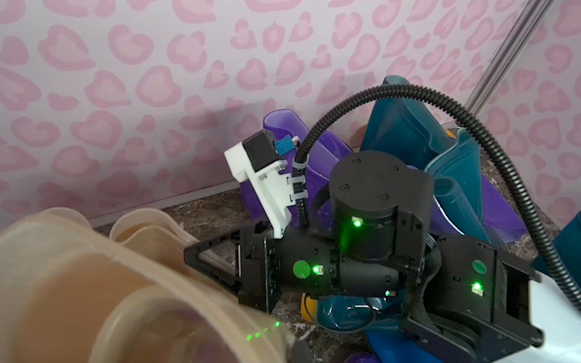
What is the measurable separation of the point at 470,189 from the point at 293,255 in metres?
0.306

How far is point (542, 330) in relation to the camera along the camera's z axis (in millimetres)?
226

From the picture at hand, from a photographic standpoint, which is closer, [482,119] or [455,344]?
[455,344]

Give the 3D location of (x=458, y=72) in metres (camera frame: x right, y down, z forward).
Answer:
(0.406, -0.250, 0.798)

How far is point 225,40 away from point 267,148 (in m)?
0.285

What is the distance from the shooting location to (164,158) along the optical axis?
61.9 centimetres

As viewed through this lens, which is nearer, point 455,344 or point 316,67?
point 455,344

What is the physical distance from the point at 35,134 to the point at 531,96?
1.023 meters

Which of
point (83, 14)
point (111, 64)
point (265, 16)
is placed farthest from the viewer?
point (265, 16)

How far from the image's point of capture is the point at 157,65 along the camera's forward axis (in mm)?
486

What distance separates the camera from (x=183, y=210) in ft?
2.181

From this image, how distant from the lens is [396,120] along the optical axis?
1.683ft

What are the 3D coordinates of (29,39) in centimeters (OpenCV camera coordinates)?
(-32.8, -16.7, 39.3)

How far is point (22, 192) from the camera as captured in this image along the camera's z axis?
21.41 inches

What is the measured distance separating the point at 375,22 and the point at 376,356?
53.3cm

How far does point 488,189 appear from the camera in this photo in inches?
27.59

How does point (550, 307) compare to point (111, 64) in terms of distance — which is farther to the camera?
point (111, 64)

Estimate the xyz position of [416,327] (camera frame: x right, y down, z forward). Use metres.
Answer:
(0.089, 0.097, 0.237)

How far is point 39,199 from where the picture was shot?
56.8 centimetres

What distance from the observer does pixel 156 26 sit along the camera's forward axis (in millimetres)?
446

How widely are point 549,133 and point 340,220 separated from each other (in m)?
0.807

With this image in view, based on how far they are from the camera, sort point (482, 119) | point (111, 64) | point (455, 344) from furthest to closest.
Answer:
point (482, 119), point (111, 64), point (455, 344)

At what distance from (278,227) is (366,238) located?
0.301ft
